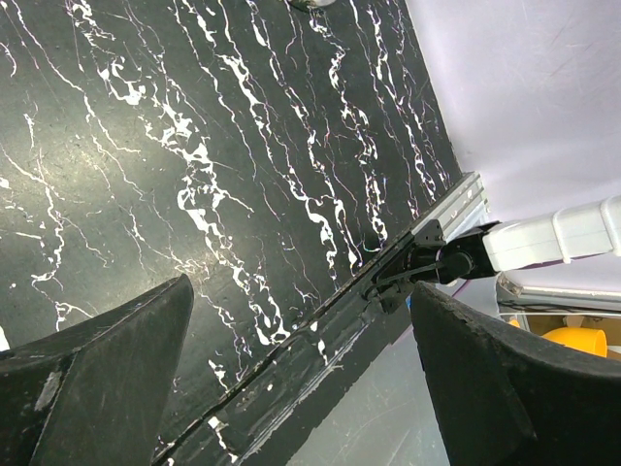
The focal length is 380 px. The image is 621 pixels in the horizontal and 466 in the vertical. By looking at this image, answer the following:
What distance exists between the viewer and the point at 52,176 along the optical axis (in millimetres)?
321

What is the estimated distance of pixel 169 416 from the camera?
0.375m

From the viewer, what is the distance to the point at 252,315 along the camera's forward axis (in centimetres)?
44.1

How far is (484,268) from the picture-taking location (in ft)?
1.676

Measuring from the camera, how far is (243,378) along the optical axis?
0.432 m

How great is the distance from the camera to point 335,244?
52.9cm

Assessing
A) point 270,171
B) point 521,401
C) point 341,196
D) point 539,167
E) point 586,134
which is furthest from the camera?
point 539,167

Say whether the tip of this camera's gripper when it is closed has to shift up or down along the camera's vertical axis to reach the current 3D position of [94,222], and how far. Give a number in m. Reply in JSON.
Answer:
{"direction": "up", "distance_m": 0.030}

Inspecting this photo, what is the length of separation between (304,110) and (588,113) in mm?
466

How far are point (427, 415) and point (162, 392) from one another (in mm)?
649

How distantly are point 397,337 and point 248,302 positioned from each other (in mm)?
284

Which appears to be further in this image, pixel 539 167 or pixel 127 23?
pixel 539 167

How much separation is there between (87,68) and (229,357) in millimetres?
319

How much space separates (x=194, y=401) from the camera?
39.4 centimetres

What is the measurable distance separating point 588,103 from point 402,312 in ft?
1.453

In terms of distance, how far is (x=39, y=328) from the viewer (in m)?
0.311

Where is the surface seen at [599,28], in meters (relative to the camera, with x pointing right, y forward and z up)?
(0.426, 0.543, 0.298)

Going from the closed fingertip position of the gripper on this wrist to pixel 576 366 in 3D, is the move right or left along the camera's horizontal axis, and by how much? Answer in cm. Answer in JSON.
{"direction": "right", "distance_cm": 4.9}

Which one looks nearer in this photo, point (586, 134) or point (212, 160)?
point (212, 160)

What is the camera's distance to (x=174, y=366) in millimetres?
130

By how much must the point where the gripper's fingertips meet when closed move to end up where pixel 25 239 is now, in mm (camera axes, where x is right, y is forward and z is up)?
(-226, 158, 16)

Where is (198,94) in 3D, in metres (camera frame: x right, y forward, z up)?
(-0.113, 0.408, 0.152)

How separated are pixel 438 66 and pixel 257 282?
54.1cm

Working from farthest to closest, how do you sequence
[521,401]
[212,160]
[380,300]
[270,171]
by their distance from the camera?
[380,300]
[270,171]
[212,160]
[521,401]

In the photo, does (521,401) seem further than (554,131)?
No

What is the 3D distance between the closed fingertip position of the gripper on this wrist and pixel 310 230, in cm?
35.3

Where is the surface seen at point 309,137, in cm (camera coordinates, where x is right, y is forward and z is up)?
(0.7, 50.5, 13.0)
